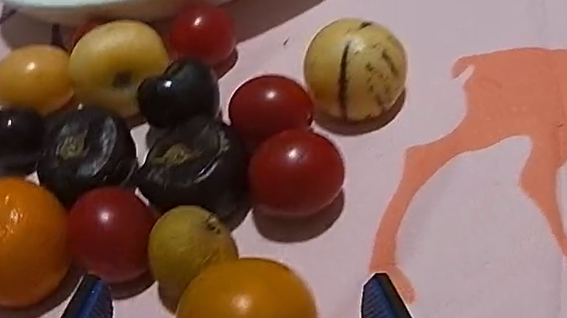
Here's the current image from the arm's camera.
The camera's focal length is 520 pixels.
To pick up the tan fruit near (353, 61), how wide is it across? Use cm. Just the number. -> 3.8
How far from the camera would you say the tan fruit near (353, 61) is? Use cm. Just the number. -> 17.9
